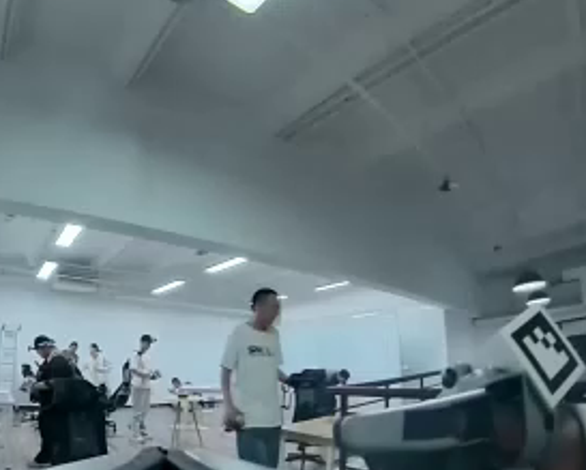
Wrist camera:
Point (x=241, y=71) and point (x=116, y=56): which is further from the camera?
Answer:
point (x=241, y=71)
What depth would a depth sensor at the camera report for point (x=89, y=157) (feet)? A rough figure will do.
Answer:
6 ft
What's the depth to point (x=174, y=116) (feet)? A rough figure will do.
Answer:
8 ft
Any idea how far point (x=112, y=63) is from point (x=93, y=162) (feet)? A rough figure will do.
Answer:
3 ft
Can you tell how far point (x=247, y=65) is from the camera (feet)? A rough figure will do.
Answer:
8 ft
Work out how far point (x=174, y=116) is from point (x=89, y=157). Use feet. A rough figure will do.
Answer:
3 ft
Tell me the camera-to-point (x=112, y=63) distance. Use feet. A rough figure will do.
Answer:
7 ft
